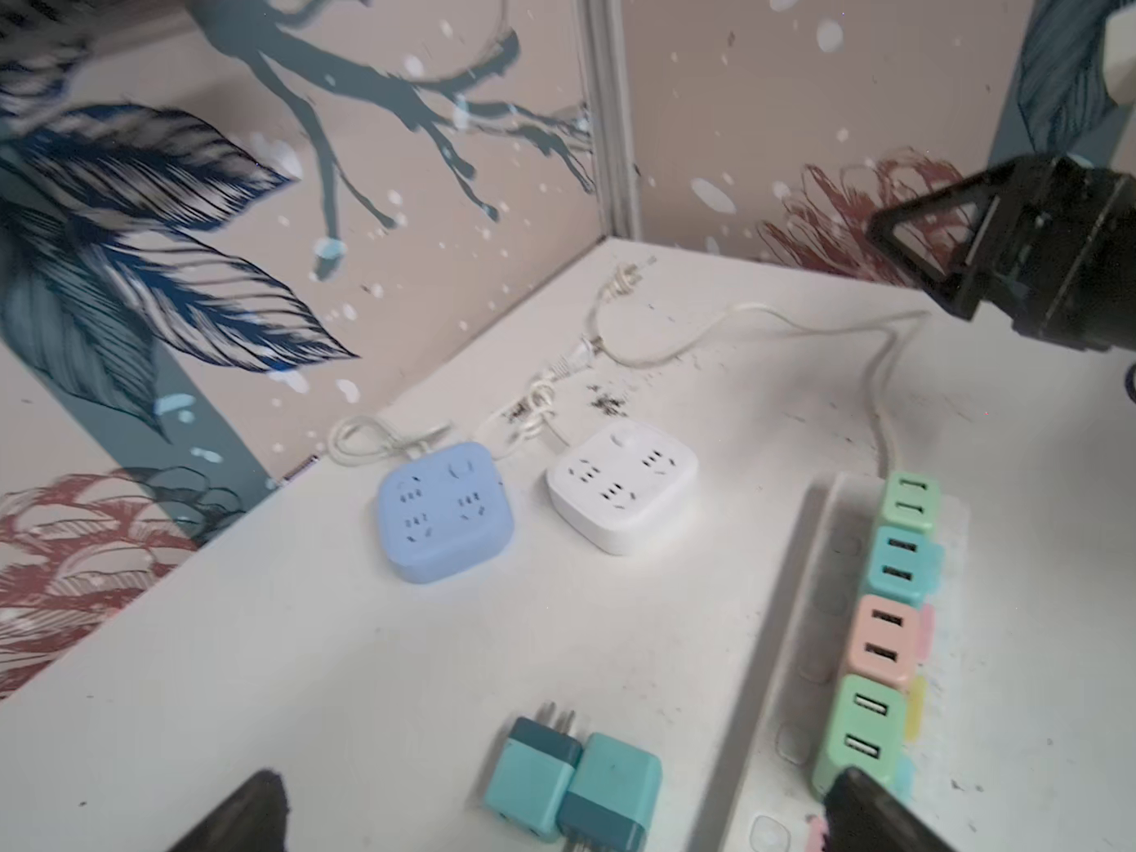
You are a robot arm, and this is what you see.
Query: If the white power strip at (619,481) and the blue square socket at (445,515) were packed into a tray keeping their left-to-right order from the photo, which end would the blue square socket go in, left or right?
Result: Left
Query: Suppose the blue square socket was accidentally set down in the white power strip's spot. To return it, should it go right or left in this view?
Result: Left
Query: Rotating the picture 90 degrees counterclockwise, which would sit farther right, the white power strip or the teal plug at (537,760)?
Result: The teal plug
